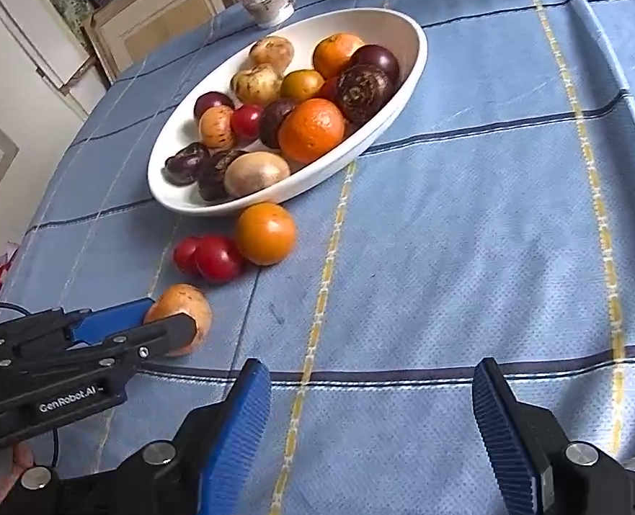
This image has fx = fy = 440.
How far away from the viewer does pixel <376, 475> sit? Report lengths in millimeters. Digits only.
184
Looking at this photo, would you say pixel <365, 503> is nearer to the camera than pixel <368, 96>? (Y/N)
Y
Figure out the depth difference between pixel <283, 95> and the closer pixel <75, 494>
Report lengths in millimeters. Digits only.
267
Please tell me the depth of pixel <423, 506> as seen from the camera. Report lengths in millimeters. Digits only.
167
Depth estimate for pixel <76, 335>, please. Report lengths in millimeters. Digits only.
235
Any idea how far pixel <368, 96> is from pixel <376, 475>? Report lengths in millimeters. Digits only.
227
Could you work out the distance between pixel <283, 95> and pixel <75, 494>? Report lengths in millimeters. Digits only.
320
